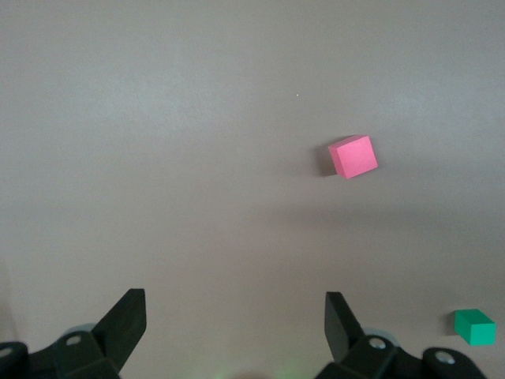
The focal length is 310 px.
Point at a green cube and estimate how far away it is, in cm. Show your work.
Pixel: (474, 325)
Edge pixels: (475, 309), (475, 345)
Apparent size = 345 − 309 = 36 px
Physical size ≈ 7.4 cm
Depth = focal length × physical size / apparent size = 310 × 7.4 / 36 = 63.7 cm
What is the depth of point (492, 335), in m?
0.619
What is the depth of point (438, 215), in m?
0.620
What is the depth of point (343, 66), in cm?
56.1
